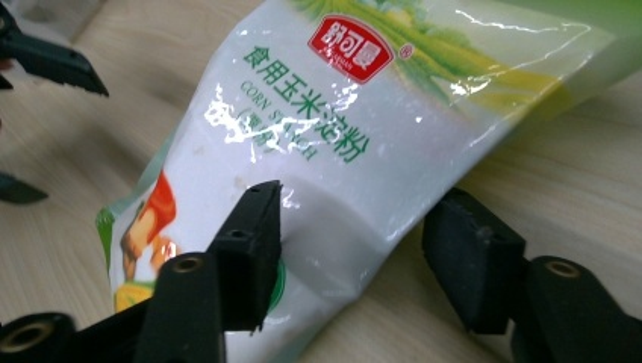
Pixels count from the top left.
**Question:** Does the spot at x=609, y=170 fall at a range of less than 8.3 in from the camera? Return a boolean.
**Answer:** True

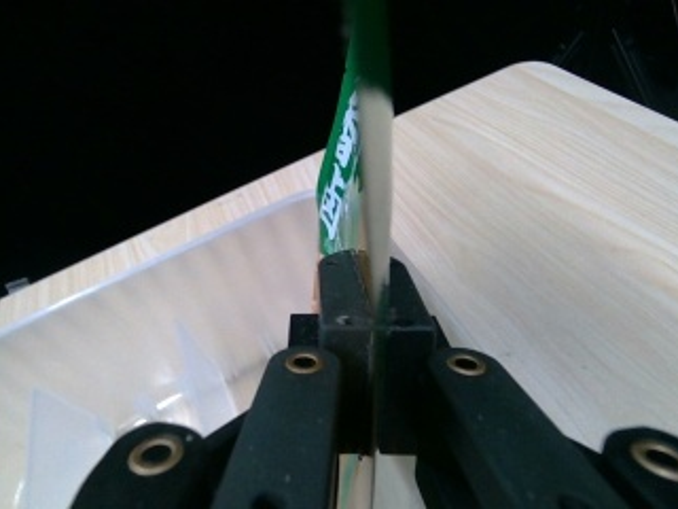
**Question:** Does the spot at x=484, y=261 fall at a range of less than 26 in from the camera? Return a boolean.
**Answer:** True

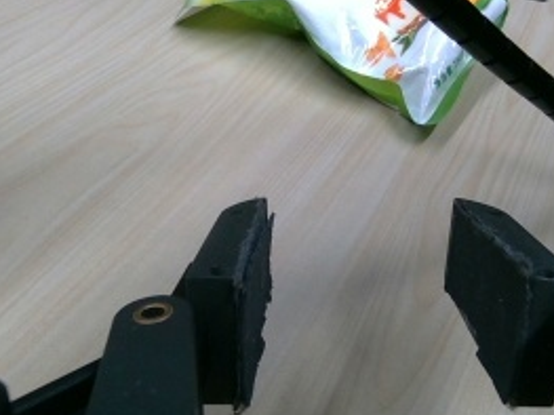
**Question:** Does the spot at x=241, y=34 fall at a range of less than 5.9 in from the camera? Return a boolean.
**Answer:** False

